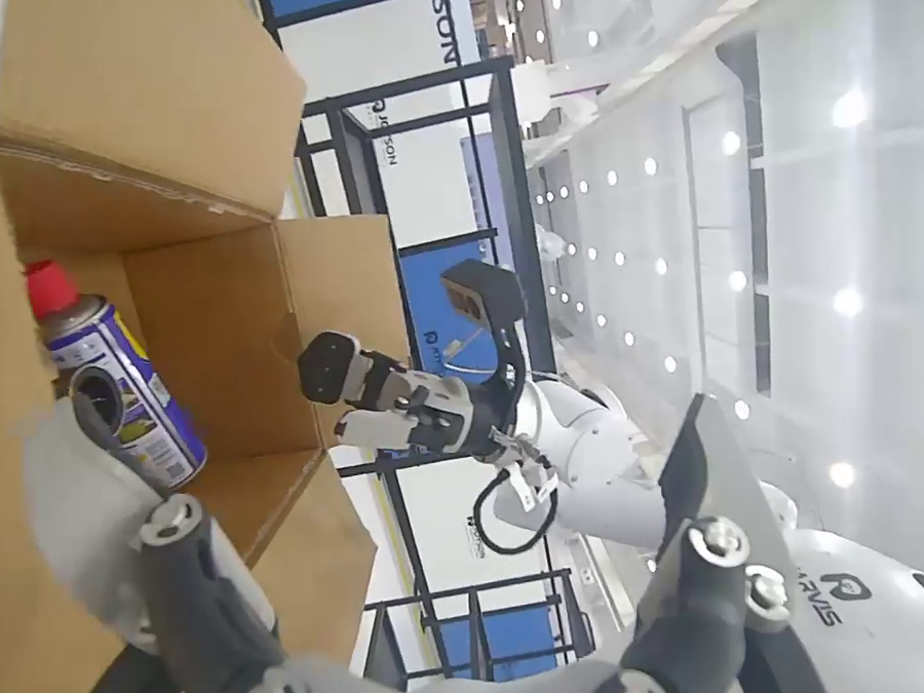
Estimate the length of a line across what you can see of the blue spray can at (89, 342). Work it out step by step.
Physical span ≈ 17.9 cm
Edge pixels: (34, 264), (187, 480)
Span in the image = √((187 − 34)² + (480 − 264)²) = 265 px
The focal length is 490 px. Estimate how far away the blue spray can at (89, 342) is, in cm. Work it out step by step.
Depth = focal length × physical span / span in the image = 490 × 17.9 / 265 = 33.1 cm
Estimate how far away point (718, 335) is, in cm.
544.3
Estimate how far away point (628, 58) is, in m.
4.93
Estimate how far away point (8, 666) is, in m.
0.13
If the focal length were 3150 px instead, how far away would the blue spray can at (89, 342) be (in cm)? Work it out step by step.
Depth = focal length × physical span / span in the image = 3150 × 17.9 / 265 = 212.8 cm
